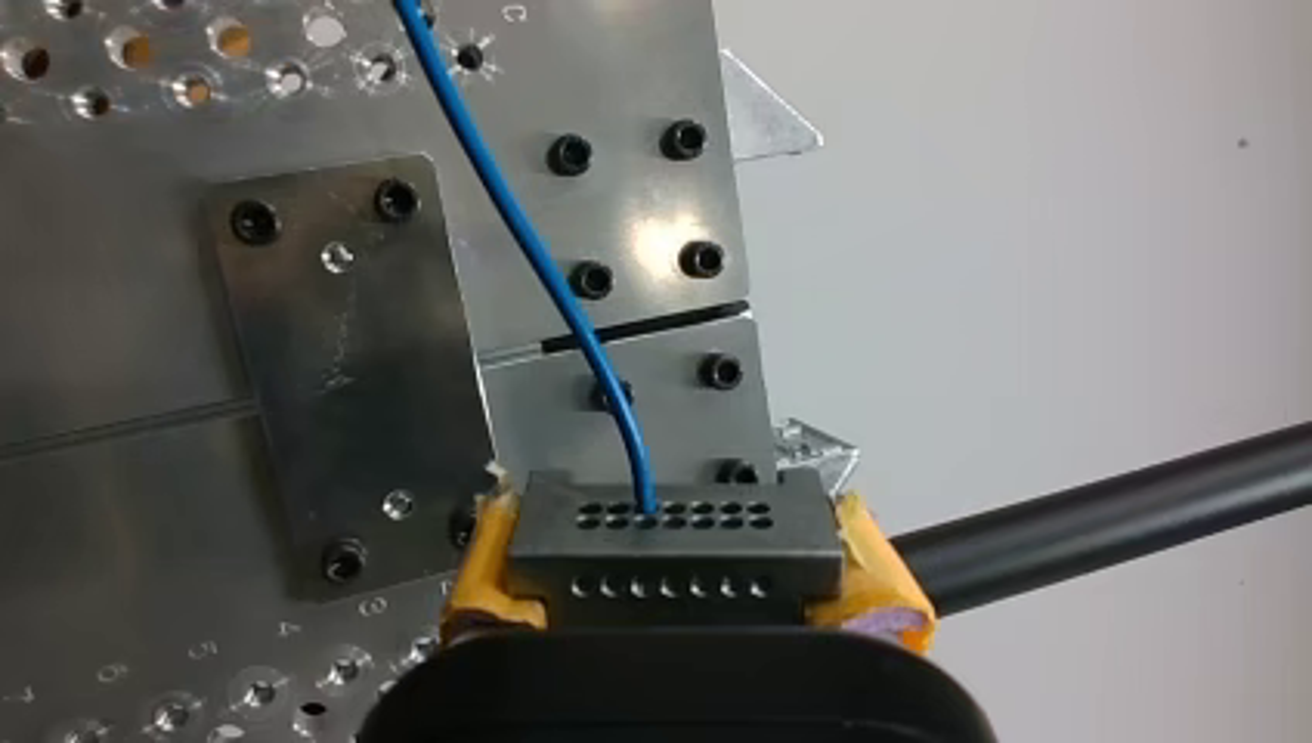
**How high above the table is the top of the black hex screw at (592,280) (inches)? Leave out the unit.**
1.4

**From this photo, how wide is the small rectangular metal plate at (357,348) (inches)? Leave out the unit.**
1.9

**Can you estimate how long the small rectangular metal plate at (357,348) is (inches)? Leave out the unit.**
3.9

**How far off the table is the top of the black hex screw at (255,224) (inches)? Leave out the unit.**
1.5

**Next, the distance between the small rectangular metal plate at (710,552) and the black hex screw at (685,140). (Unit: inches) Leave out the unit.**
5.8

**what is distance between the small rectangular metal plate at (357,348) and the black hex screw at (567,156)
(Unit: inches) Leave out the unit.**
2.7

